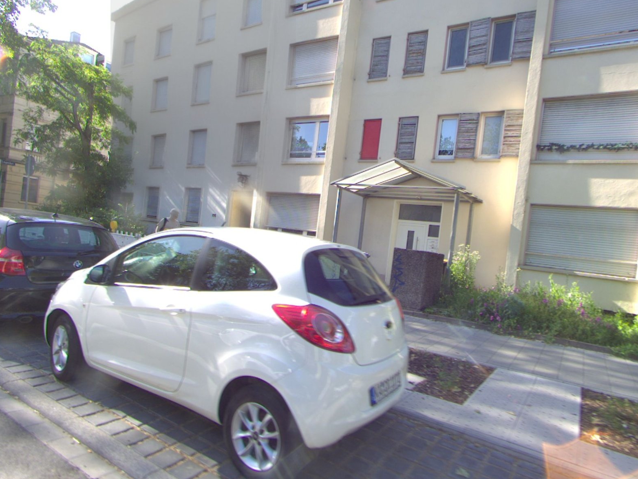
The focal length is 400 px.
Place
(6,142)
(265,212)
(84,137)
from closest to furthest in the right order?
(265,212) < (84,137) < (6,142)

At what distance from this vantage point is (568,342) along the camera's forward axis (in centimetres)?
700

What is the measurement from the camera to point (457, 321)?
813cm

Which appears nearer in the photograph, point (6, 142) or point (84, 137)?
point (84, 137)

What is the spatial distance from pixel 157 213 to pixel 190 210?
235cm

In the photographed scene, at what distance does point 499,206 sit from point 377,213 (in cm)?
404

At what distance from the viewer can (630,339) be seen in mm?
7156

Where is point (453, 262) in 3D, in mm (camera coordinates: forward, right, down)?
(10195, 3464, 563)

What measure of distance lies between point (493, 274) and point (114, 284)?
1089 centimetres

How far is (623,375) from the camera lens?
5409 mm

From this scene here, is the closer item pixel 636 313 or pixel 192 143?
pixel 636 313

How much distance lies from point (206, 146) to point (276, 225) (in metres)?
7.33

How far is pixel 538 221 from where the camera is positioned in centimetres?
1075

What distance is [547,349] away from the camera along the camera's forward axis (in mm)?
6676

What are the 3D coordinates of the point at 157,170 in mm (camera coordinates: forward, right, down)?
(21464, -8337, -3429)

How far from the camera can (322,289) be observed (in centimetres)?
255

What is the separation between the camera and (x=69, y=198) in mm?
20104

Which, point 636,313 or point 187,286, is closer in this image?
point 187,286

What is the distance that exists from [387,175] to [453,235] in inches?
132

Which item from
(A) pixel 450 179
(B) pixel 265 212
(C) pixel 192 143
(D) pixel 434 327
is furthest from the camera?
(C) pixel 192 143

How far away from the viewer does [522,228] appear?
1071cm

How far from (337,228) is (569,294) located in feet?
21.7

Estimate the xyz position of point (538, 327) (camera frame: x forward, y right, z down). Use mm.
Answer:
(7476, 4234, 1639)
